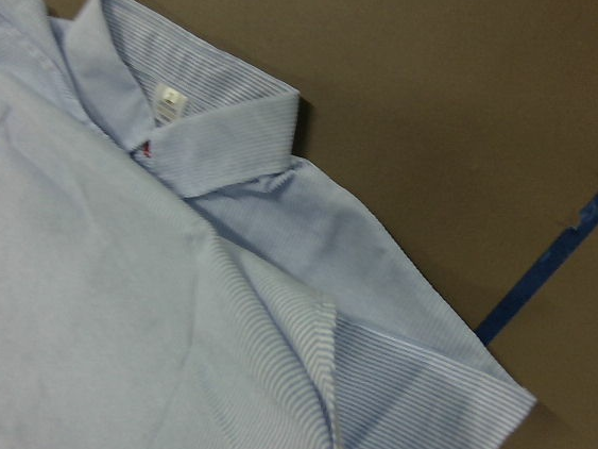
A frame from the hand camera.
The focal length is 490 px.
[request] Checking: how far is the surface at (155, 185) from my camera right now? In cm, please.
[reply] It's 32.4 cm away.
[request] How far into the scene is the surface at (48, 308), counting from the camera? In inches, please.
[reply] Somewhere near 15.2 in.
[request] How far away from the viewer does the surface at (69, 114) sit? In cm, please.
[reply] Close to 34.8 cm.
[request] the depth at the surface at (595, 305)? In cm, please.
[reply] Its depth is about 24.7 cm.
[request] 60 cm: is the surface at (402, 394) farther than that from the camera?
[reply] No.
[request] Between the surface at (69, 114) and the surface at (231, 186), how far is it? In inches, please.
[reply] My estimate is 5.3 in.
